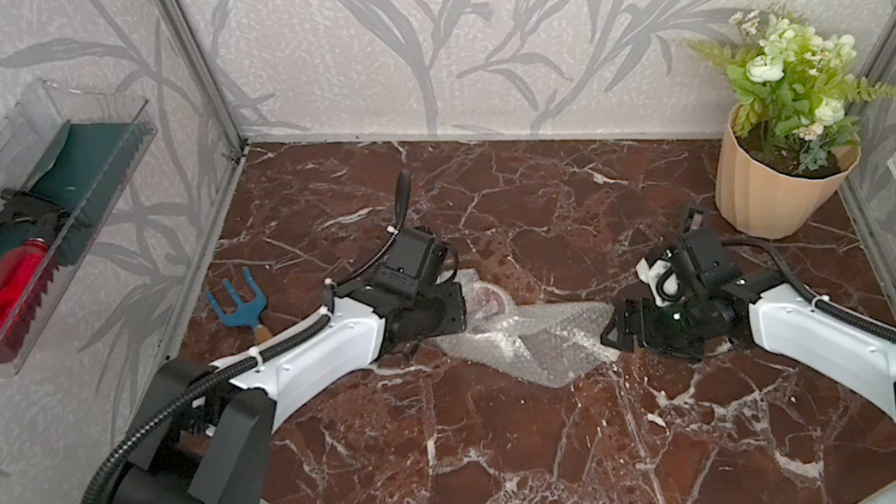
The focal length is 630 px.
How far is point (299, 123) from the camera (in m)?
1.242
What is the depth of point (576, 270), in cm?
104.5
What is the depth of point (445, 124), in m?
1.251
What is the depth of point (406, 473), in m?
0.842
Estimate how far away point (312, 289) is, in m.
1.020
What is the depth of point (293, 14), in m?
1.059
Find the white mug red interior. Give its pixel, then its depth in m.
(487, 304), 0.918 m
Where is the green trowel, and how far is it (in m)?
(70, 191), 0.729 m
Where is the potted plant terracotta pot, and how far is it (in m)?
(789, 137), 1.035 m
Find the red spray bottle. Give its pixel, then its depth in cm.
(13, 288), 60.7 cm
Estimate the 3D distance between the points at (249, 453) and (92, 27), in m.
0.703
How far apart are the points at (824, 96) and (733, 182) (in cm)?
20.2
